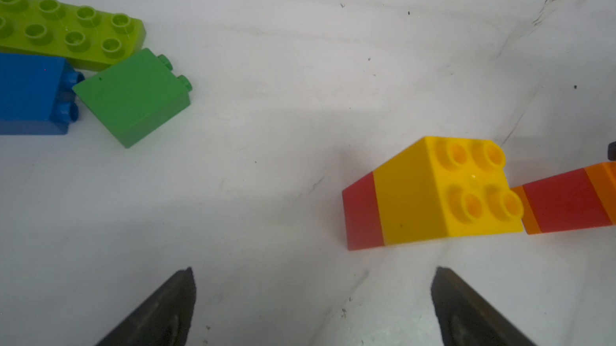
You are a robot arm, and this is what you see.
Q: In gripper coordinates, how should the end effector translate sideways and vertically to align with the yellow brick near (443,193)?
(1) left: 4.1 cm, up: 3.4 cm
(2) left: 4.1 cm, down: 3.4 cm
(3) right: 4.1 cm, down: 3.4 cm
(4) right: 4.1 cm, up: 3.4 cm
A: 4
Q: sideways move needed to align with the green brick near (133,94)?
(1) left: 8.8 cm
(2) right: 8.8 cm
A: 1
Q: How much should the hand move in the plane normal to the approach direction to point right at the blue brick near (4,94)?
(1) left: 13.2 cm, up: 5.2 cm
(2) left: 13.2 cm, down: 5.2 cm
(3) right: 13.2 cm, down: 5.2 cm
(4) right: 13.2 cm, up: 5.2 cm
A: 1
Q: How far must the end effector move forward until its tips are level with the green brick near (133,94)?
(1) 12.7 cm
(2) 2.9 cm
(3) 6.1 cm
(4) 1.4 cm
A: 3
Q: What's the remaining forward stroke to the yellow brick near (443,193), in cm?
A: 0.6 cm
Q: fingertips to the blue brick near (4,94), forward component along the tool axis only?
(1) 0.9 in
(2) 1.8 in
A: 2
